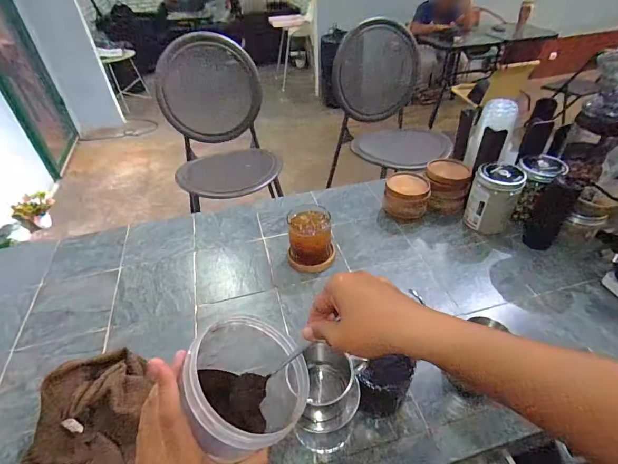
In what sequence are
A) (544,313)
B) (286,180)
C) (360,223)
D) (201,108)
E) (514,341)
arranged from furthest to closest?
(286,180) → (201,108) → (360,223) → (544,313) → (514,341)

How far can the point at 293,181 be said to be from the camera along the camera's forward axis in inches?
95.14

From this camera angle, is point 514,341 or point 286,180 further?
point 286,180

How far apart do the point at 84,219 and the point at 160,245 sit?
1.932 meters

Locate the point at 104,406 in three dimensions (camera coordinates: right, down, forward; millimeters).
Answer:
(-271, 231, 459)

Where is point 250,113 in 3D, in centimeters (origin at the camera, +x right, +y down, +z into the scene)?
(-24.4, -49.6, 145.0)

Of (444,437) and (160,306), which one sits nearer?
(444,437)

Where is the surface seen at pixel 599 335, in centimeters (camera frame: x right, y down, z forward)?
(46.3, 16.5, 55.0)

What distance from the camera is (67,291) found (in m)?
0.661

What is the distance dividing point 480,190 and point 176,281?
63.5 centimetres

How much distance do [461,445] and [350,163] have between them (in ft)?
3.970

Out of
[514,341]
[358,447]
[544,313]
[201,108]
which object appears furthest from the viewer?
[201,108]

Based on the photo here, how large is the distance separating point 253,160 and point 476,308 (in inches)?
45.52

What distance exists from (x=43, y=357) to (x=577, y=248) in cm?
97.8

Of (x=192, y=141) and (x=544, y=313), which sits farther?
(x=192, y=141)

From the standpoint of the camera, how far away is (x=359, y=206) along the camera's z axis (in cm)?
81.5

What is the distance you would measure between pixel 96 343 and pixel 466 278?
66.0 centimetres

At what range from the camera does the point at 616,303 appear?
597mm

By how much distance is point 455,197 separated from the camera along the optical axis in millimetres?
760

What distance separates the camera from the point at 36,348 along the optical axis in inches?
22.45

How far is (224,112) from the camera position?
142.5 cm

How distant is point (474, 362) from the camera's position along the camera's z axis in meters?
0.244

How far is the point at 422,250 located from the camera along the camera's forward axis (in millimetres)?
711
